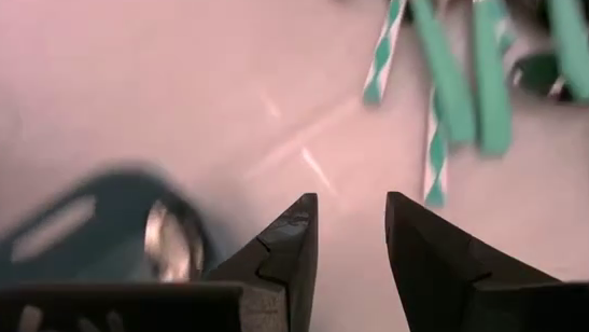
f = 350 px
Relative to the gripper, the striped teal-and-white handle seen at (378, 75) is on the right.
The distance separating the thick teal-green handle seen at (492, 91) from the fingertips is 16.7 centimetres.
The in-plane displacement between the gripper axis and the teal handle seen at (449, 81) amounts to 7.7 centimetres to the right and 1.9 centimetres up.
